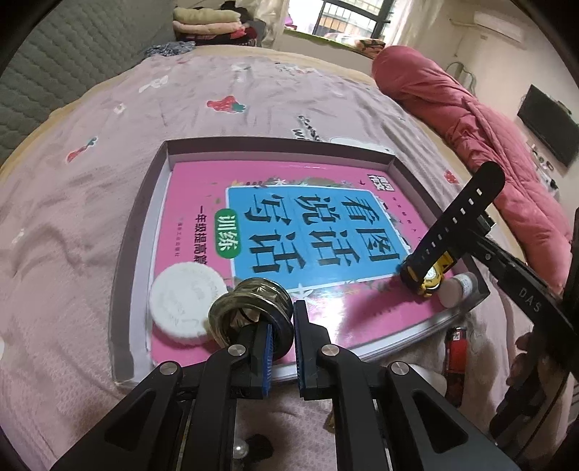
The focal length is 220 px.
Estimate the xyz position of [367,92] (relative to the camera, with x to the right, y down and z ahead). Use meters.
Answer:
(0.294, -0.567, 0.627)

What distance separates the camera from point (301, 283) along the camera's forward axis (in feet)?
0.525

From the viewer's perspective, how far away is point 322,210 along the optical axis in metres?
0.211

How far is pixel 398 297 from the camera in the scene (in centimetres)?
16.7

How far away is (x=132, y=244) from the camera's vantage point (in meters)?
0.128

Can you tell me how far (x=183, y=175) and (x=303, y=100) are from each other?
1.134 ft

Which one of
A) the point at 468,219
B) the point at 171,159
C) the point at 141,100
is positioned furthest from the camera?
the point at 141,100

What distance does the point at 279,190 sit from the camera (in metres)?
0.217

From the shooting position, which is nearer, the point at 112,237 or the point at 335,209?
the point at 112,237

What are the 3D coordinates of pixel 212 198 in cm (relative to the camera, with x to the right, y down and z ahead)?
(-6.7, -4.6, 19.4)

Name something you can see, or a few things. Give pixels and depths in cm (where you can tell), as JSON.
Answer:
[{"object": "shallow grey cardboard tray", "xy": [122, 290], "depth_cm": 10.6}, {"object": "round white plastic lid", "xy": [186, 302], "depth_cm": 11.5}, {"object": "brass-coloured metal ring", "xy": [250, 313]}]

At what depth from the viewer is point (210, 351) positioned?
4.55 inches

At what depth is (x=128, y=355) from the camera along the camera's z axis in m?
0.089

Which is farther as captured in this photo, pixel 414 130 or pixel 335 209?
pixel 414 130

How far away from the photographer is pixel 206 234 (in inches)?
6.67

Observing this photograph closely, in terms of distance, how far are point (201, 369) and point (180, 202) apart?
0.157 metres

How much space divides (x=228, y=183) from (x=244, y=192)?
0.069 ft

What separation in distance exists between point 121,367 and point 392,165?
1.194ft
